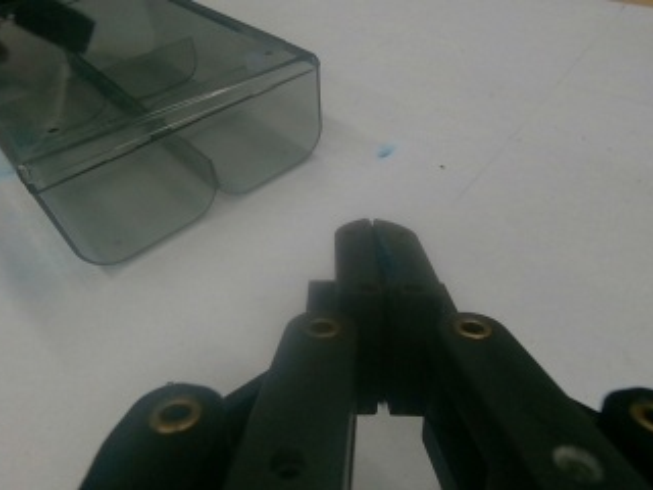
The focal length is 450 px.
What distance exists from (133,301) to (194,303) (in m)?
0.024

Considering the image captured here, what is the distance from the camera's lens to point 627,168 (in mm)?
205

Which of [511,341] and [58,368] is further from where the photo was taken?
[58,368]

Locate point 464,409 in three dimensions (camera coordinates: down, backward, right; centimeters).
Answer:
(2.2, -6.0, 1.9)

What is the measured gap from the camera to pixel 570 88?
0.845 feet

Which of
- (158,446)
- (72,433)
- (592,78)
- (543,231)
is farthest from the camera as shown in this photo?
(592,78)

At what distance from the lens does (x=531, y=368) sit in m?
0.061

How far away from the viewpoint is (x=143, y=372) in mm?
146

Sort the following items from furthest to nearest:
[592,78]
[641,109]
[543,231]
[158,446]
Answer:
[592,78], [641,109], [543,231], [158,446]

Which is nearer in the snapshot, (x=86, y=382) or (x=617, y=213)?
(x=86, y=382)

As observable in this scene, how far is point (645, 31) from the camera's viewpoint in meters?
0.307

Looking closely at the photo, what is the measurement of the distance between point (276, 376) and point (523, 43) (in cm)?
32.3

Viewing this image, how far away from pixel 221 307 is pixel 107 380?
4.3 centimetres

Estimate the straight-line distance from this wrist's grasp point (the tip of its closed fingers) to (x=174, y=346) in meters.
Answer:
0.080

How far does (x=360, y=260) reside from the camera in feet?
0.300

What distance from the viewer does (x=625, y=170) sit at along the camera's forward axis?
20.4 centimetres

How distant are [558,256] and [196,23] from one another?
0.221 metres

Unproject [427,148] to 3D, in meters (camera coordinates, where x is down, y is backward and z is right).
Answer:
(-0.049, -0.224, 0.051)

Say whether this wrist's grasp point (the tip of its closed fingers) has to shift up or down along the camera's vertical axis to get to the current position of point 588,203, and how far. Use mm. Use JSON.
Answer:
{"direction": "up", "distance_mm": 25}

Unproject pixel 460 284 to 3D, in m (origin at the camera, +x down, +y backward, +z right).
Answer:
(0.015, -0.164, 0.050)

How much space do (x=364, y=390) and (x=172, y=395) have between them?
0.034 m

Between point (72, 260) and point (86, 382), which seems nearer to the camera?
point (86, 382)

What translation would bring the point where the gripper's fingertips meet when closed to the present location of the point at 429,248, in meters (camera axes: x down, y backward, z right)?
(-0.005, -0.065, 0.030)

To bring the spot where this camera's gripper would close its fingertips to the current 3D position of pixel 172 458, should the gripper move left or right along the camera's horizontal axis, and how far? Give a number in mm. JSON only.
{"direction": "left", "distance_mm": 29}

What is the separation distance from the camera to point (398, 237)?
0.332 feet

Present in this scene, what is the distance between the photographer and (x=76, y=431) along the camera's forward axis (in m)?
0.134
